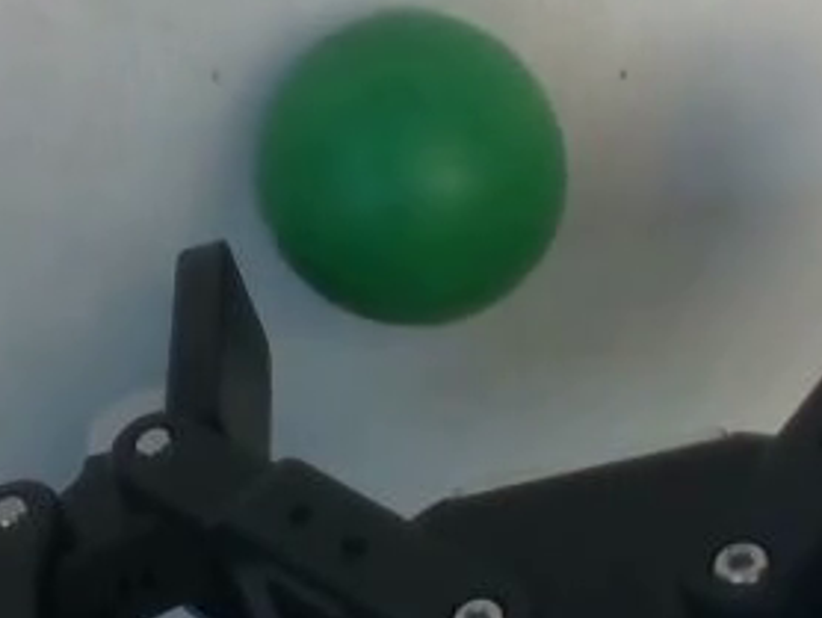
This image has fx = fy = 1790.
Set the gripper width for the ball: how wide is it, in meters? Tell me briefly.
About 0.043 m across.
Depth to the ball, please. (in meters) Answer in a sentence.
The depth is 0.236 m.
